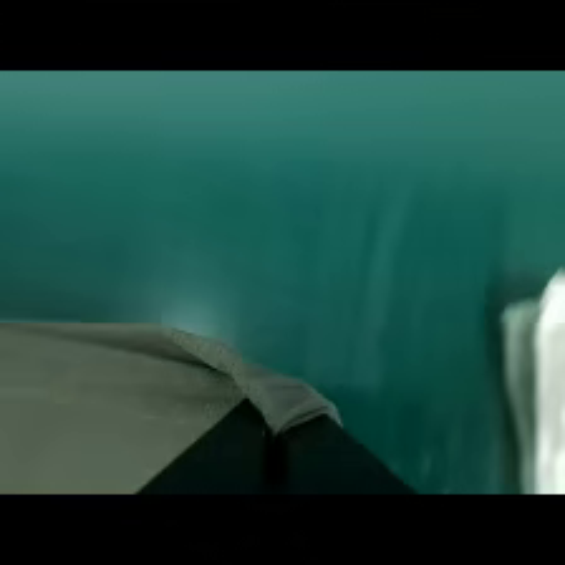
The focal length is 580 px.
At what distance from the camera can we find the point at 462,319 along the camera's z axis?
0.462 meters

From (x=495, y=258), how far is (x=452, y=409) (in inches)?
4.98

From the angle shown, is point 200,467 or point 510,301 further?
point 510,301

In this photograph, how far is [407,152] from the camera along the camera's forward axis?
0.494 meters

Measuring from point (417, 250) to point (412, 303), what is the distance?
0.044 meters

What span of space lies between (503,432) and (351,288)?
160 mm

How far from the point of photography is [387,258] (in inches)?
18.65

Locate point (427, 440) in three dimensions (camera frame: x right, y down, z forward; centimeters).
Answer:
(14.2, 9.8, 45.0)

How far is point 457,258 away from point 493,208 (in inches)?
2.07

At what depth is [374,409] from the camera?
0.460 metres

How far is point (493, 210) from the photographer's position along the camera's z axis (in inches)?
18.71

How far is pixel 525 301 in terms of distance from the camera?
1.488ft

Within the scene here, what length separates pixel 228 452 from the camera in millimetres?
120

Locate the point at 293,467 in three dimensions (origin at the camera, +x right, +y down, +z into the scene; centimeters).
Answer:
(1.0, 3.1, 11.6)

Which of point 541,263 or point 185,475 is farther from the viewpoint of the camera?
point 541,263

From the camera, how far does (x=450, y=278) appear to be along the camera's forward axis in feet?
1.531

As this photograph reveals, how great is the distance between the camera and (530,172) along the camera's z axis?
46.4cm

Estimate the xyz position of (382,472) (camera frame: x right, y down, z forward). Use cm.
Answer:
(2.6, 3.0, 11.0)

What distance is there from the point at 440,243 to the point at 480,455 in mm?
170

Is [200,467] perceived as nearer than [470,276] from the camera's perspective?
Yes

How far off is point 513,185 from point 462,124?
0.068 m
